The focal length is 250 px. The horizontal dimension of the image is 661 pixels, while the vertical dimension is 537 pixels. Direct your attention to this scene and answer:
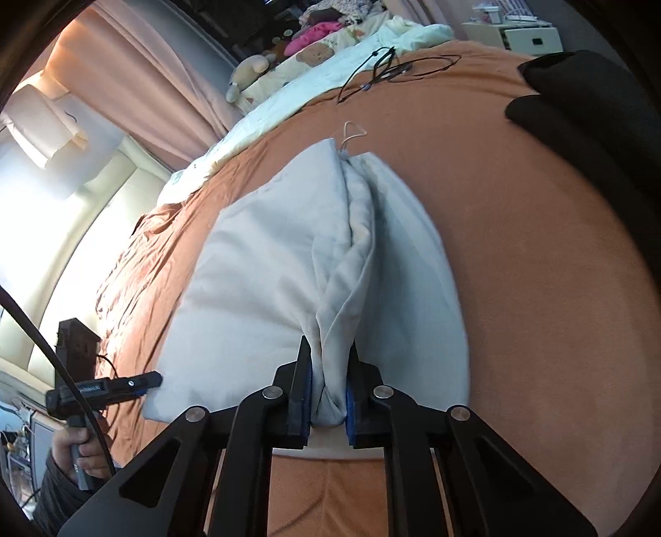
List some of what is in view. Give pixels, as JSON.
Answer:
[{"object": "pale quilt", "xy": [330, 83]}, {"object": "black garment", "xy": [578, 103]}, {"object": "sheet", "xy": [537, 269]}]

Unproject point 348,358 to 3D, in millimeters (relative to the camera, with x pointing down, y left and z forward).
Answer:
(32, -9, 101)

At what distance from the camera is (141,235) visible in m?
1.031

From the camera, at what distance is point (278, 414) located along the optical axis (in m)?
0.075

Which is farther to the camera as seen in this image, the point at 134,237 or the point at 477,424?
the point at 134,237

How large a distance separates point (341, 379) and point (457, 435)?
0.162 feet

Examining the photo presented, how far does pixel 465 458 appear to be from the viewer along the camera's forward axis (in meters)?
0.049

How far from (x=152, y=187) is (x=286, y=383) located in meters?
1.989

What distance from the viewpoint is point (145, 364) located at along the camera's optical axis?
44.9cm

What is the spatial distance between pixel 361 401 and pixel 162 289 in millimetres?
722

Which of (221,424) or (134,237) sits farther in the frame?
(134,237)

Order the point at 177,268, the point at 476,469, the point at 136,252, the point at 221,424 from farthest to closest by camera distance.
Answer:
the point at 136,252, the point at 177,268, the point at 221,424, the point at 476,469

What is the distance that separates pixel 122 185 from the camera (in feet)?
4.155

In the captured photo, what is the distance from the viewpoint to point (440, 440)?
0.064m

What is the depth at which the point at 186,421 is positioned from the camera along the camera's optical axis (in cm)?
6.4

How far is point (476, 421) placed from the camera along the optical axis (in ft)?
0.203

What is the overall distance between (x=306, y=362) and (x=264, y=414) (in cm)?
3.2

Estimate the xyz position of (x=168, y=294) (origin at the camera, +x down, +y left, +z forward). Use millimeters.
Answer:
(39, 401, 563)
